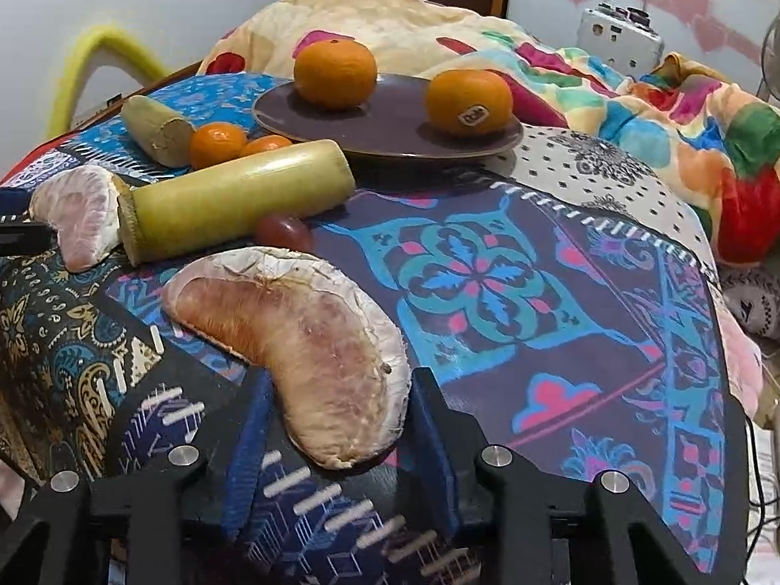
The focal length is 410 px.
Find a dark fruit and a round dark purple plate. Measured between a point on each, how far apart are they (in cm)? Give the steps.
Dark fruit: at (283, 233), depth ≈ 16.7 cm
Round dark purple plate: at (389, 126), depth ≈ 28.1 cm
Difference across the image ≈ 11.2 cm
Depth difference = 28.1 − 16.7 = 11.4 cm
Distance = √(difference across the image² + depth difference²) = √(11.2² + 11.4²) = 16.0 cm
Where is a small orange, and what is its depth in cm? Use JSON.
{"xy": [334, 73], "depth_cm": 27.1}
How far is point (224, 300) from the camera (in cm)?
13.7
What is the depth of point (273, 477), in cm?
10.7
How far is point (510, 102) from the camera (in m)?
0.238
